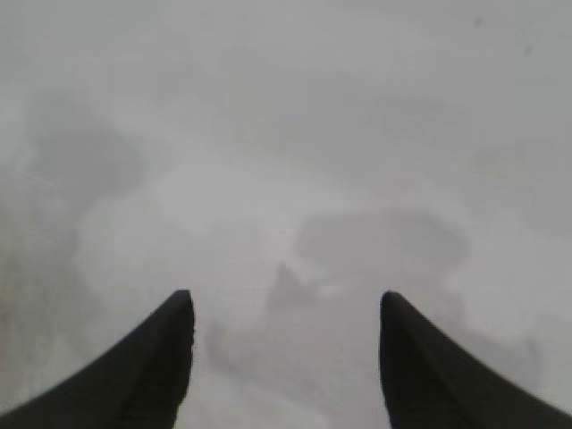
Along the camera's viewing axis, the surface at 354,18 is two hundred sixty-four millimetres out.
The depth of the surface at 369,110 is two hundred fifty-one millimetres.
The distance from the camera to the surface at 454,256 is two hundred twenty-eight millimetres.
